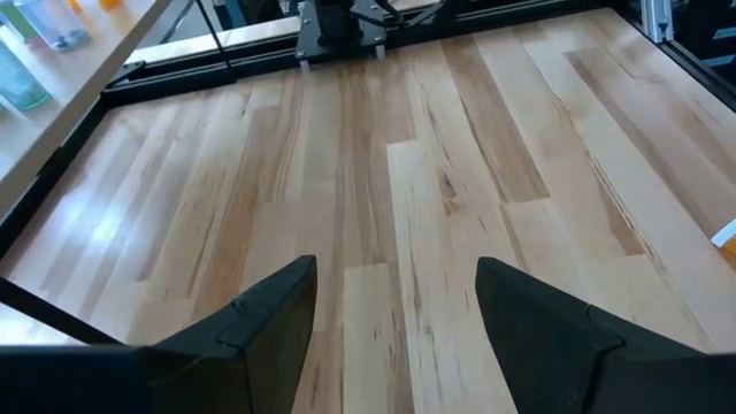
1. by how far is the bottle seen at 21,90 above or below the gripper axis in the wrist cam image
4.6 centimetres up
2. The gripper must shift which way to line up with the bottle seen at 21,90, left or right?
left
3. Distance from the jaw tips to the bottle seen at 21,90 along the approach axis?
16.8 centimetres
